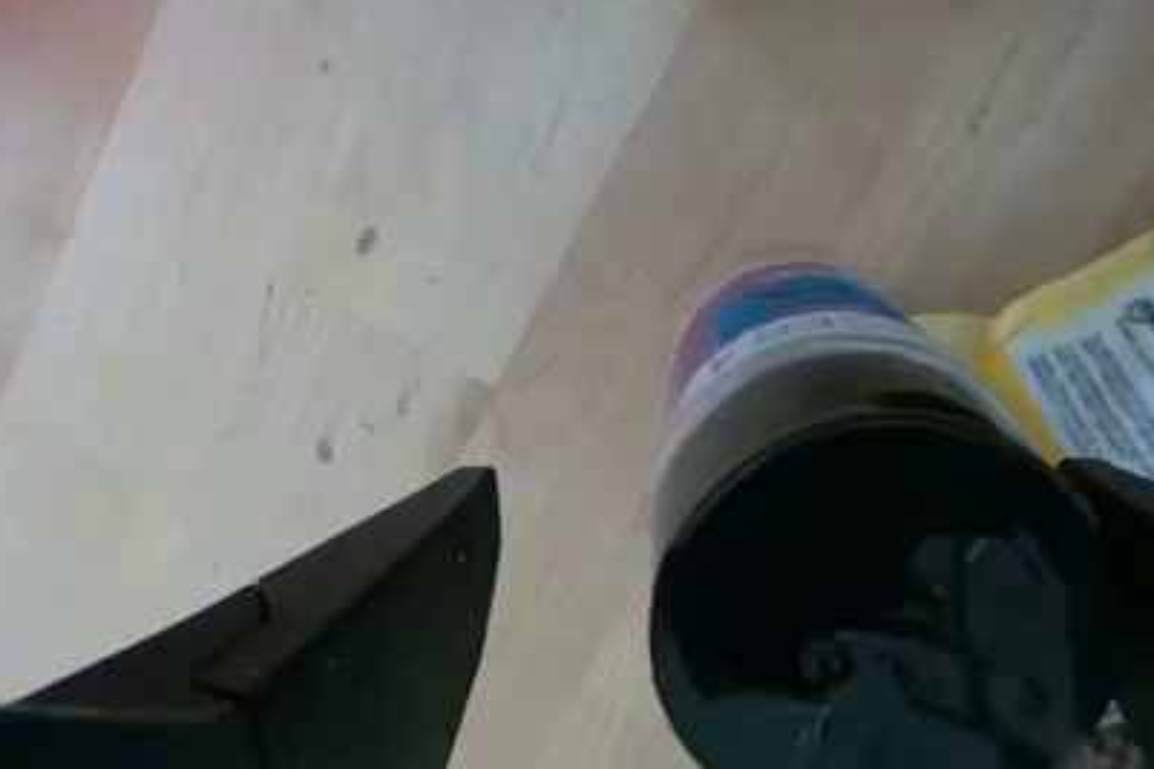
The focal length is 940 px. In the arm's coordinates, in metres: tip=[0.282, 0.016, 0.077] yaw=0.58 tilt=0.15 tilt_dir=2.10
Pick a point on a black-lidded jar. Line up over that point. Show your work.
Black-lidded jar: at (861, 557)
Going straight down, the gripper lands at: (767, 491)
Error right in the picture ≈ 0.006 m
Error up in the picture ≈ 0.004 m
Picture right, in the arm's axes = (cos(yaw), sin(yaw)) = (cos(0.58), sin(0.58)) = (0.836, 0.548)
Picture up, in the arm's axes = (-sin(yaw), cos(yaw)) = (-0.548, 0.836)
Move = error right × picture right + error up × picture up = 0.006 × (0.836, 0.548) + 0.004 × (-0.548, 0.836) = (0.003, 0.007) m
Goal = tip + move = (0.282, 0.016) + (0.003, 0.007) = (0.285, 0.023) m
Length of the move = √(0.003² + 0.007²) = 0.008 m
Already lined up (within 0.02 m)? 0.008 < 0.02, so yes
